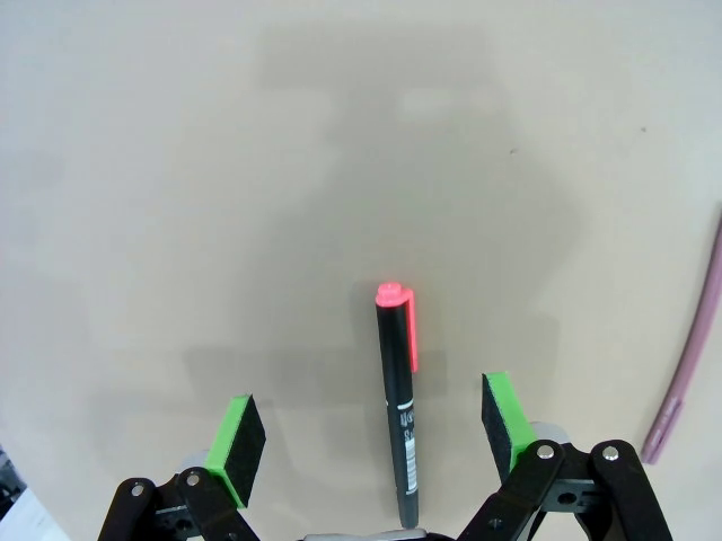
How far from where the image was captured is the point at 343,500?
0.19m

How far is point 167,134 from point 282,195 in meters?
0.05

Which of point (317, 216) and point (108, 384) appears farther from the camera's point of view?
point (108, 384)

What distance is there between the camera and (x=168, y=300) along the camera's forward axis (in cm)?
15.7

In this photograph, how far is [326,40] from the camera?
12.1cm

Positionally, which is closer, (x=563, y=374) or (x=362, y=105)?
(x=362, y=105)

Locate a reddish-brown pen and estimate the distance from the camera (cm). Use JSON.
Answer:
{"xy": [684, 365], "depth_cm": 15.3}

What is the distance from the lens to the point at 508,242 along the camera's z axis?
0.466 feet

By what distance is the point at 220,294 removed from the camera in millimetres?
155

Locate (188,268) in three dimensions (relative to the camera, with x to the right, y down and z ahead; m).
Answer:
(-0.068, -0.004, 0.152)

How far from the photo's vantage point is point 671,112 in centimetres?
11.9

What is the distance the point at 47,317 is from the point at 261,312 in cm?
12.2

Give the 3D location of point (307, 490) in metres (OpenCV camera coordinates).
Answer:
(-0.028, 0.109, 0.190)

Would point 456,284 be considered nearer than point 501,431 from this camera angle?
No

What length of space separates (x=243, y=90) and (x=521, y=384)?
160 mm

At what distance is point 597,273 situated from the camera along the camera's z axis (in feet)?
0.47

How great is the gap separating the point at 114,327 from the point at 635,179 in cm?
23.0

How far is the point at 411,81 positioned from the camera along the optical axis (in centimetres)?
12.5
